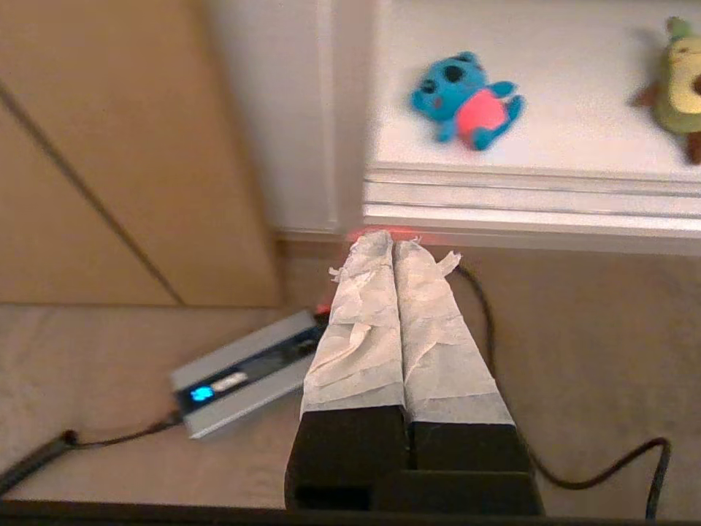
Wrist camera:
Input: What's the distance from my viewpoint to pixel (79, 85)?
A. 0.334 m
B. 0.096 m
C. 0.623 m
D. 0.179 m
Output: A
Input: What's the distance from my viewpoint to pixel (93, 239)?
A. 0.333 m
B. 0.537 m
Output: B
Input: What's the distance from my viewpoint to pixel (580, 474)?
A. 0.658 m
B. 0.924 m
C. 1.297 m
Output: A
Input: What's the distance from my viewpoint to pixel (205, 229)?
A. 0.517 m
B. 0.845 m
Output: A
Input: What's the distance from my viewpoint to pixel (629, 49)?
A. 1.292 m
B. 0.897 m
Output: B
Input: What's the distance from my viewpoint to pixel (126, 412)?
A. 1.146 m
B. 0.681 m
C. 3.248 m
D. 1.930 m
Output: B
